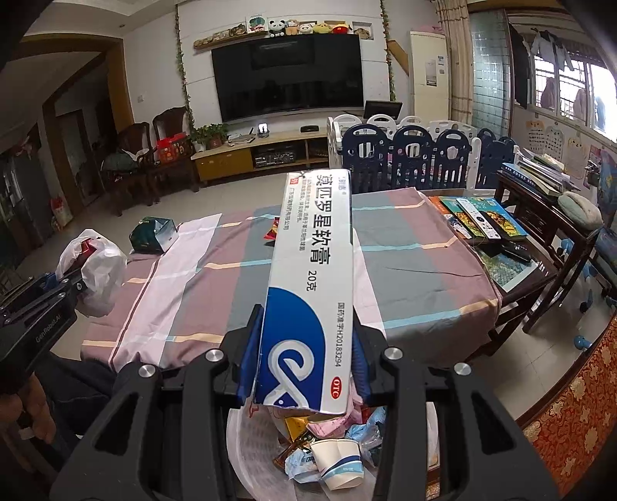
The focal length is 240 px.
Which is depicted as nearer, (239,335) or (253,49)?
(239,335)

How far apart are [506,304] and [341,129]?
1584 millimetres

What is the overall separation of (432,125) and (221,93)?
7.903ft

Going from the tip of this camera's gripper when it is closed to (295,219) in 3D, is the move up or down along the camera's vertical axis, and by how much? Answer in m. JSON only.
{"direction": "up", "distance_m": 0.053}

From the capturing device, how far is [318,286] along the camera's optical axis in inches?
4.16

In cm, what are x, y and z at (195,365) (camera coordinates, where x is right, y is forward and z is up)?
(-3.7, 6.7, -3.9)

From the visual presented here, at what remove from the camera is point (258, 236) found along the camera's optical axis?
636 millimetres

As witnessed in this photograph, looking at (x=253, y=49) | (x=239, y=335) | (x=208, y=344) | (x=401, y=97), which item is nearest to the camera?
(x=239, y=335)

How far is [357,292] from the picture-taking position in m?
0.443

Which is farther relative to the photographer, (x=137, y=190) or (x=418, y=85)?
(x=137, y=190)

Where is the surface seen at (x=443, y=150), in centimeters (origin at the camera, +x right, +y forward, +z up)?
(108.5, 152.1, 78.3)

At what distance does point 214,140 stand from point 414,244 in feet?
8.052

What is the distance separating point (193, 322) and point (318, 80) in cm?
274.7

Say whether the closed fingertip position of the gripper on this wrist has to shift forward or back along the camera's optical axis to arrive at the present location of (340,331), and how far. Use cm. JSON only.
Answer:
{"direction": "back", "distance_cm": 3.5}

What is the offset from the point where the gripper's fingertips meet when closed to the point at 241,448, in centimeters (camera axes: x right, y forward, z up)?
(-8.6, 9.4, -22.7)

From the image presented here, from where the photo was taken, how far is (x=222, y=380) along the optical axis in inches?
2.58

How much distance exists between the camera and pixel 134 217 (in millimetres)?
2178

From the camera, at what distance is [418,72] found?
72.66 inches

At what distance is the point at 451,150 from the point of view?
1.515 m

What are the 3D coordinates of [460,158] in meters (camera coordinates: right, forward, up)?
(1.273, 1.548, 0.753)

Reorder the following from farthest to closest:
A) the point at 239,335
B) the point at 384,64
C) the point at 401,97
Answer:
the point at 401,97, the point at 384,64, the point at 239,335

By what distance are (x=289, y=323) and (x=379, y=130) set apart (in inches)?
66.88

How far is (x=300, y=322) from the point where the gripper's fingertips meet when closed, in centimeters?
3.1

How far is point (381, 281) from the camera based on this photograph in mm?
459

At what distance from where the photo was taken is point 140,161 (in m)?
2.132

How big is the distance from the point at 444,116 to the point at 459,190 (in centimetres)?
110.7

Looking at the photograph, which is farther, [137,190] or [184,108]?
[137,190]
